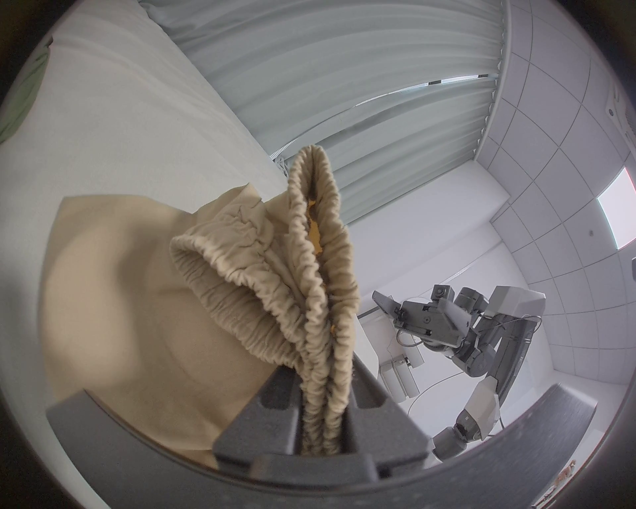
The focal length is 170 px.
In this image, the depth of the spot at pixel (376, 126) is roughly 1088 millimetres.
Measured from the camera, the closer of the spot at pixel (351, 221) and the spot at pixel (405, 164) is the spot at pixel (405, 164).
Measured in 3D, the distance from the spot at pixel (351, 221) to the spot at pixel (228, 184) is 1968 millimetres.
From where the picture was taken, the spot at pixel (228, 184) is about 325 millimetres away.
